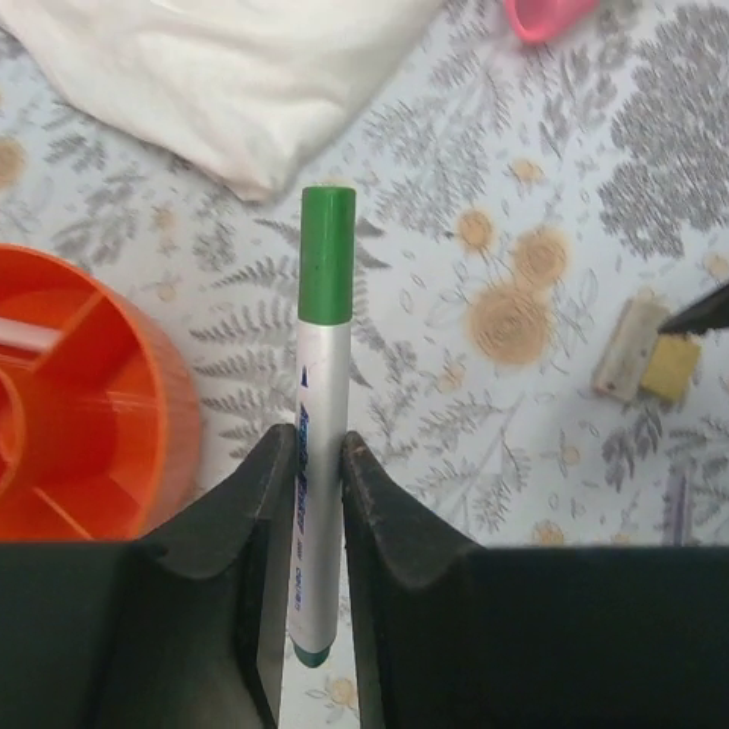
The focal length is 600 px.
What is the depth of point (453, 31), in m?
0.340
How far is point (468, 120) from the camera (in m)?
0.335
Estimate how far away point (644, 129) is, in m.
0.333
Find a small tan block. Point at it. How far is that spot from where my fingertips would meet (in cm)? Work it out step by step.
Where the fingertips would meet: at (315, 442), depth ≈ 14.9 cm
Small tan block: at (675, 357), depth ≈ 30.9 cm
Forward = object depth − fingertip depth = 30.9 − 14.9 = 16.0 cm
Right of the fingertips ≈ 18.7 cm
Down from the fingertips ≈ -2.4 cm
Straight-line distance = √(forward² + right² + down²) = √(16.0² + 18.7² + (-2.4)²) = 24.7 cm
